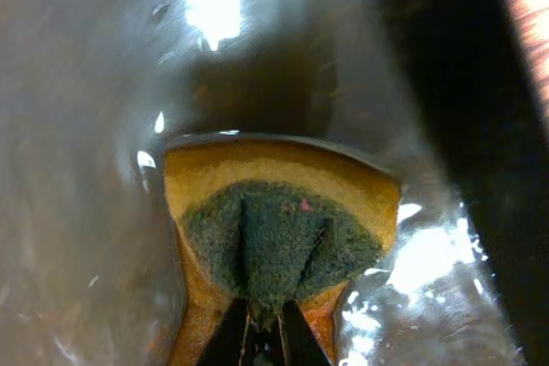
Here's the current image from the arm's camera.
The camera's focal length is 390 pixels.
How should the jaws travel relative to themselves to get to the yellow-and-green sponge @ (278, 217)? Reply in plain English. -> I'd say 0.4 cm right, 2.3 cm up and 0.8 cm forward.
